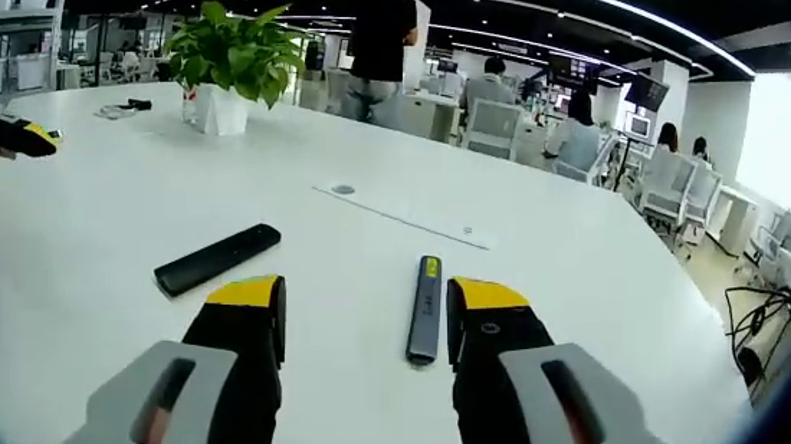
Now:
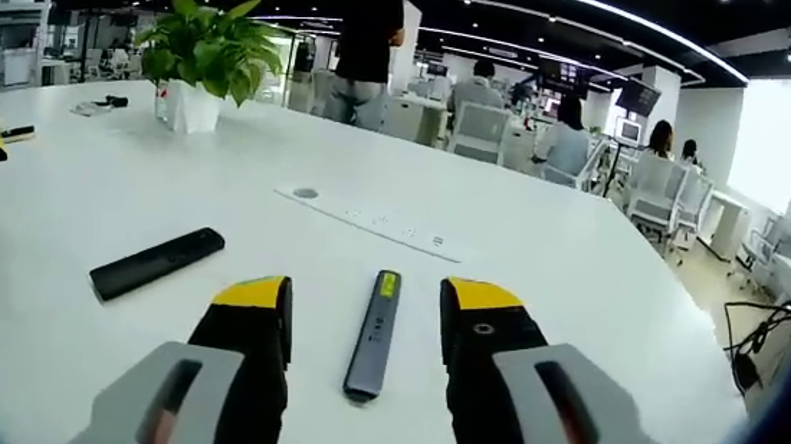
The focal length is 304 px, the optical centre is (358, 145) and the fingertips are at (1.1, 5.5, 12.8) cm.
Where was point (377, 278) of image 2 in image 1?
[420, 262]
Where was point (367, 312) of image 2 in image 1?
[417, 290]
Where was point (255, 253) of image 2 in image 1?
[307, 247]
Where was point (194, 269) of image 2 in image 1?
[255, 263]
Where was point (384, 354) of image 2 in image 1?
[436, 325]
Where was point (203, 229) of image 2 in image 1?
[258, 225]
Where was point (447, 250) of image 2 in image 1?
[477, 238]
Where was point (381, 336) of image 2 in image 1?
[432, 310]
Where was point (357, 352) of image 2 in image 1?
[414, 323]
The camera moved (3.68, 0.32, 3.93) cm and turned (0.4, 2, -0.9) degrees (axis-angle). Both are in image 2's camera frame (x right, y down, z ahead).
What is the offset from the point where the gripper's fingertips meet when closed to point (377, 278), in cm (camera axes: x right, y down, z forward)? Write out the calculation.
Match in image 1: (420, 262)
Lens distortion: too large to triangulate
Estimated depth ≈ 27.4 cm
Right of the camera ≈ 1.8 cm
Down from the camera ≈ 12.9 cm
From the fingertips = (right, down, depth) - fingertips = (1.8, 12.9, 27.4) - (1.1, 5.5, 12.8) = (0.7, 7.4, 14.6) cm
Would closing now pinch that exact spot? no
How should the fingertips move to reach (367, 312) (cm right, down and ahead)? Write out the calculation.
Match in image 1: (417, 290)
Lens distortion: too large to triangulate
Estimated depth ≈ 22.5 cm
Right of the camera ≈ 0.7 cm
Down from the camera ≈ 13.9 cm
From the fingertips = (right, down, depth) - fingertips = (0.7, 13.9, 22.5) - (1.1, 5.5, 12.8) = (-0.4, 8.4, 9.7) cm
Would closing now pinch that exact spot? no
